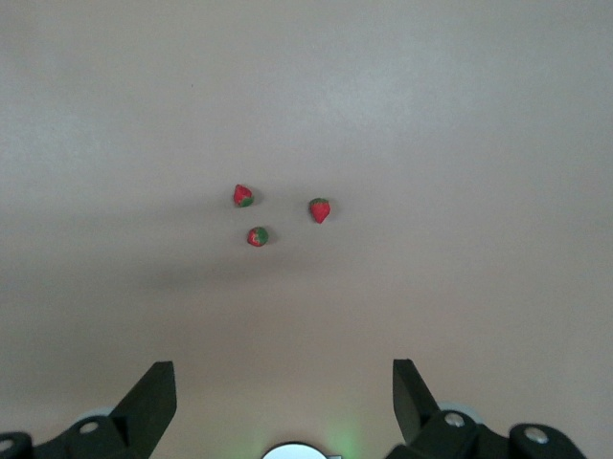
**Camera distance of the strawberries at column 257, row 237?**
around 60.1 centimeters

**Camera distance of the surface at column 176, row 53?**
around 55.6 centimeters

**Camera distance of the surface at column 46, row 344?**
around 67.8 centimeters

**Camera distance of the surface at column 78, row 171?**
around 60.2 centimeters

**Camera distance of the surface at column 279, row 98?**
around 56.9 centimeters

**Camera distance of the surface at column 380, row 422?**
around 71.0 centimeters

